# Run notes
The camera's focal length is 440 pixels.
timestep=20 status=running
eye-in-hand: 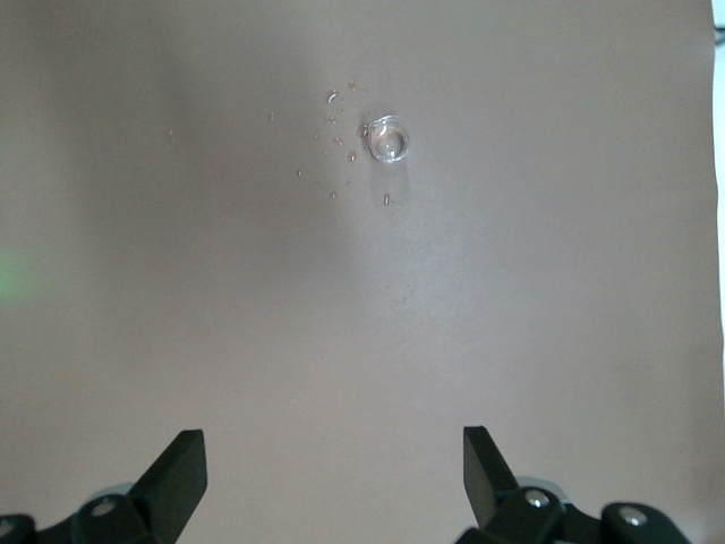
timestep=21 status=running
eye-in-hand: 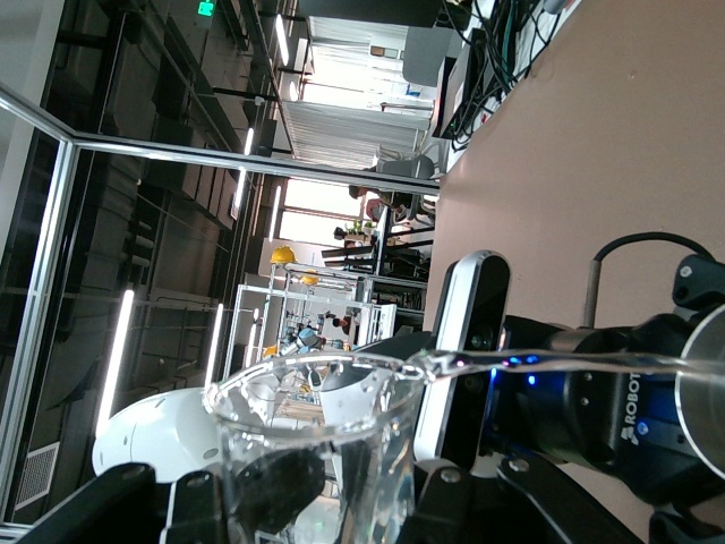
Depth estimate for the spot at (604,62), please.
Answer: 49.1 cm
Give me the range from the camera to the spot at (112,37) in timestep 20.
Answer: 54.0 cm
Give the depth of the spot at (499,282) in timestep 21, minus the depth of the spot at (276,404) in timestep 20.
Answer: -43.8 cm
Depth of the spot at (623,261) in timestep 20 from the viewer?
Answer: 58.2 cm
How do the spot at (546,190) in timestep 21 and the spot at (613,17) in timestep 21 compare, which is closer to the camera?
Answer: the spot at (613,17) in timestep 21
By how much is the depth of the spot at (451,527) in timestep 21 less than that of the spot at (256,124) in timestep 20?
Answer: 46.6 cm
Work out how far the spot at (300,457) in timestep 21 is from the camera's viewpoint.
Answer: 9.5 cm
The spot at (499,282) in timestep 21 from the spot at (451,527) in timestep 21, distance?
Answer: 11.3 cm
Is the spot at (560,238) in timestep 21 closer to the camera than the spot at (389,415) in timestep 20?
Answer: yes
